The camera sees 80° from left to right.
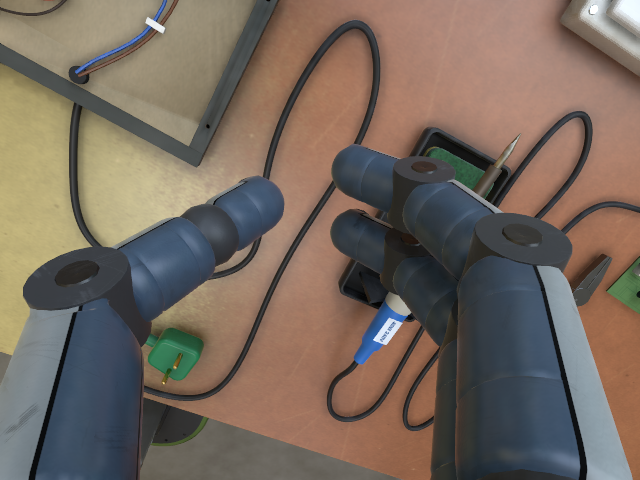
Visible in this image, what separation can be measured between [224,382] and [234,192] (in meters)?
0.293

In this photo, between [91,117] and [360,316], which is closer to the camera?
[91,117]

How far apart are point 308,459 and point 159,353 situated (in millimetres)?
1342

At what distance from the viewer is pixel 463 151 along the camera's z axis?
0.969ft

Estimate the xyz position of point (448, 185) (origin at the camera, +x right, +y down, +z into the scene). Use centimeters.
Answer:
(3.1, -1.3, 9.2)

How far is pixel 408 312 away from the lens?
284 mm

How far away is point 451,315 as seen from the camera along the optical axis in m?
0.089

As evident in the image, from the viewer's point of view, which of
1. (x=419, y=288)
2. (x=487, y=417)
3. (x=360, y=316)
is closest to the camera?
(x=487, y=417)

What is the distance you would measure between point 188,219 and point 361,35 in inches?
8.78

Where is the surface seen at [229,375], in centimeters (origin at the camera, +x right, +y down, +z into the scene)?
(-8.4, 12.6, 35.5)

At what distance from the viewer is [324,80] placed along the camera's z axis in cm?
27.5

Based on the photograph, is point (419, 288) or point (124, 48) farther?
point (124, 48)

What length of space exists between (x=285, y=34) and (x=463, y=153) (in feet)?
0.518

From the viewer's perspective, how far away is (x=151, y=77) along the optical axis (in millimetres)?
254

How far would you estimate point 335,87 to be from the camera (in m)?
0.277

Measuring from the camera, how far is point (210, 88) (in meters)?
0.258

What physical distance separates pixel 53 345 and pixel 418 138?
27.6cm

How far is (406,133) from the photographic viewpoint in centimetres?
29.1

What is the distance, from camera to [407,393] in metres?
0.381

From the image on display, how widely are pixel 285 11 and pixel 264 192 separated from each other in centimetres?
20.0

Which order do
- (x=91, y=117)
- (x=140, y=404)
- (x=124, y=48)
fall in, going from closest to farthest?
(x=140, y=404) → (x=124, y=48) → (x=91, y=117)

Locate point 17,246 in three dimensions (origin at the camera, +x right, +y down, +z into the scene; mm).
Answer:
(-241, 5, 304)

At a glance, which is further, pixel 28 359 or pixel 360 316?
pixel 360 316
